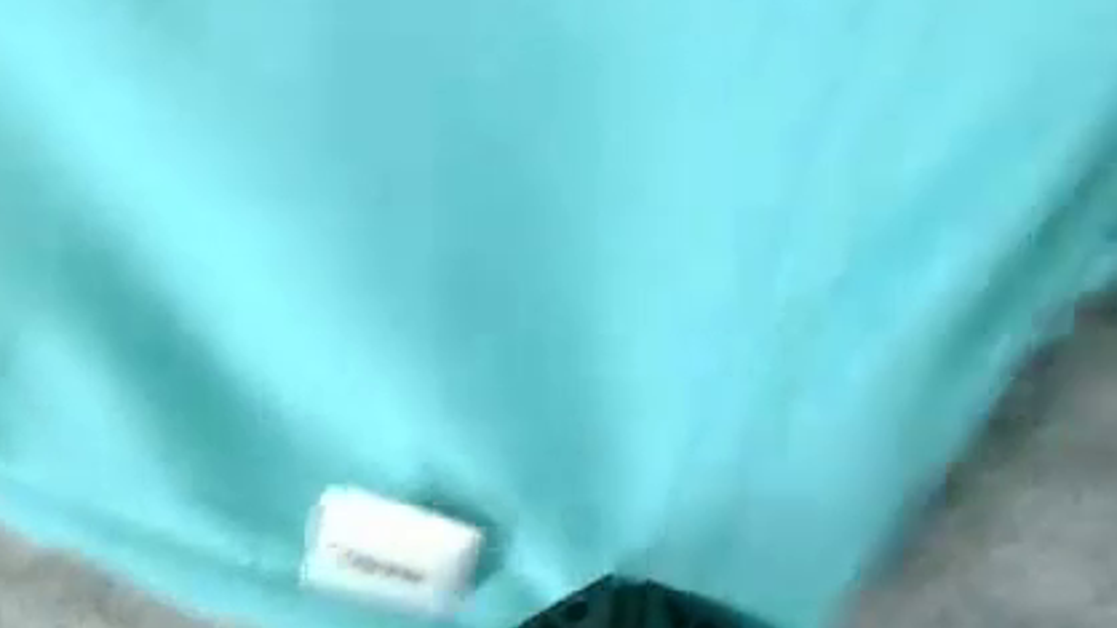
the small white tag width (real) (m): 0.026
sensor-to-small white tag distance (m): 0.162
